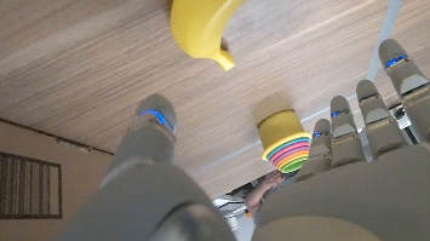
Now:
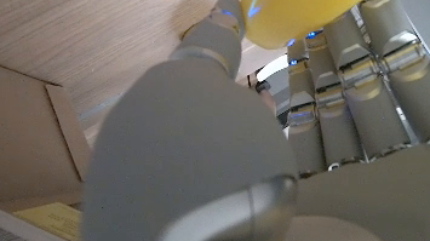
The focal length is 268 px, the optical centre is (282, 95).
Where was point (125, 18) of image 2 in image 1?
[212, 116]
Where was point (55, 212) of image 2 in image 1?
out of view
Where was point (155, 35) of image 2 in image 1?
[235, 125]
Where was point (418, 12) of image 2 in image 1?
out of view
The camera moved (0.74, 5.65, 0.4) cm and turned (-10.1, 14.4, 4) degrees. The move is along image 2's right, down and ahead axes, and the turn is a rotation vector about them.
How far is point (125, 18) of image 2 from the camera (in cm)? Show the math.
Same point in image 1: (212, 116)
Lens distortion: small, but non-square pixels can throw off triangulation
Depth by eye ≈ 30.8 cm
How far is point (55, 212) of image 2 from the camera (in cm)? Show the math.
Same point in image 1: out of view, so can't triangulate
Depth by eye ≈ 22.0 cm
